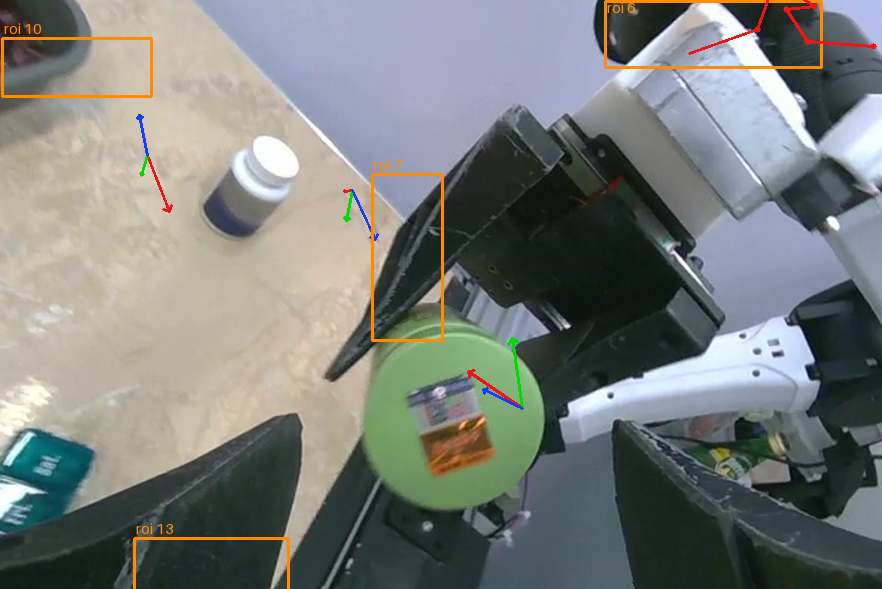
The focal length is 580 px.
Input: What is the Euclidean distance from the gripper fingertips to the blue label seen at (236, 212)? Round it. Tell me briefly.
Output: About 41 centimetres from the blue label seen at (236, 212).
